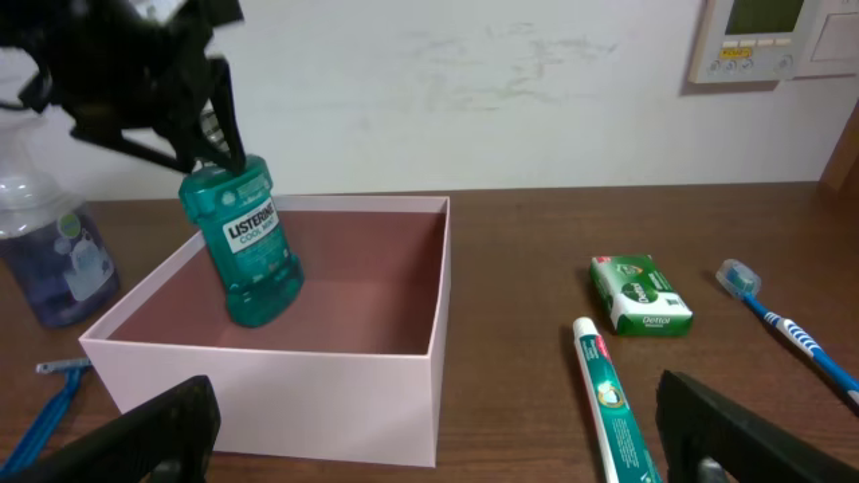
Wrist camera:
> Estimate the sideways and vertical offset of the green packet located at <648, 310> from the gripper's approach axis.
0.173 m right; 0.120 m down
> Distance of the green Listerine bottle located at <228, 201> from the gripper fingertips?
0.269 m
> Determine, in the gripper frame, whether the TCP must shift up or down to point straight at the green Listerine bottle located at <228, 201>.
down
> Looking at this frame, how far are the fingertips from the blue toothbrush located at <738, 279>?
0.408 m
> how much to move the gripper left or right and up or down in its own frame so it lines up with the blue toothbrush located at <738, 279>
0.280 m right; 0.123 m down
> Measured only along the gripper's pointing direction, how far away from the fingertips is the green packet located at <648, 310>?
0.215 m
